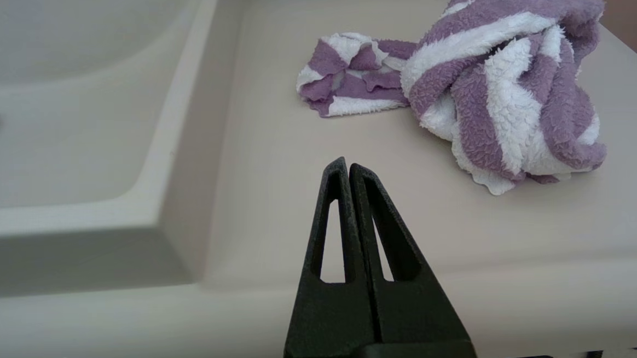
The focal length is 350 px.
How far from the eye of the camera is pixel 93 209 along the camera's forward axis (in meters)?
0.16

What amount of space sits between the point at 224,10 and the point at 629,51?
37.7 centimetres

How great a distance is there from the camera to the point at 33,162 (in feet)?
1.03

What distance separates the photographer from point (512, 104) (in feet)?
0.62

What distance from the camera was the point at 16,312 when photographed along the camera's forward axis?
185 mm

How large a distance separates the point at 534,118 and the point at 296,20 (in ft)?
0.92

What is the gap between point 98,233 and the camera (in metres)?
0.16

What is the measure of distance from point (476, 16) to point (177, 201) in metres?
0.21

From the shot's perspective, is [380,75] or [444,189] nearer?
[444,189]

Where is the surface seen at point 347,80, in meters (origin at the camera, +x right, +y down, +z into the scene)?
(0.025, -0.083, 0.298)

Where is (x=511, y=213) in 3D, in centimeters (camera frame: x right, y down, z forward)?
(12.2, 2.2, 21.8)

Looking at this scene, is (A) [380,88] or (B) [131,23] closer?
(A) [380,88]

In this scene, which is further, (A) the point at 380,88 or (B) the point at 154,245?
(A) the point at 380,88

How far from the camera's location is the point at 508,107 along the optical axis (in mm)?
190

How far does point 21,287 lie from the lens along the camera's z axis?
0.604 ft

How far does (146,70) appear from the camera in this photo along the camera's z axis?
1.236 feet
